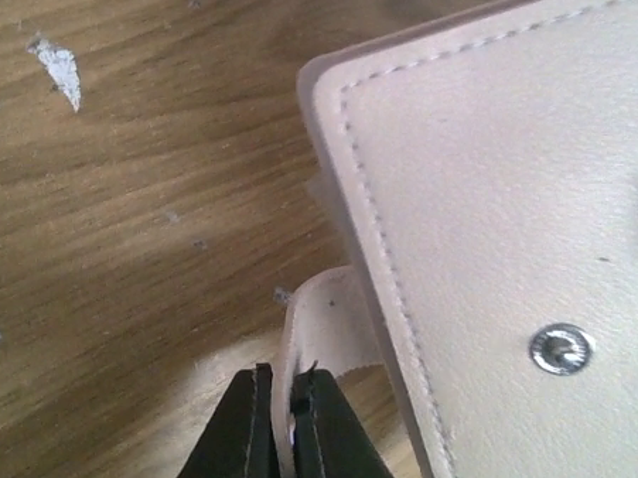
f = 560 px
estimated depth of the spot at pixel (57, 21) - 10 centimeters.
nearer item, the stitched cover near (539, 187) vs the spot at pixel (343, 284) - The stitched cover near (539, 187).
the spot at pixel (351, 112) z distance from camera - 8 centimeters.
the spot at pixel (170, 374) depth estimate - 11 centimeters.
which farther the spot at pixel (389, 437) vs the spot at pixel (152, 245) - The spot at pixel (389, 437).
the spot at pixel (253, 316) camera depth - 12 centimeters.
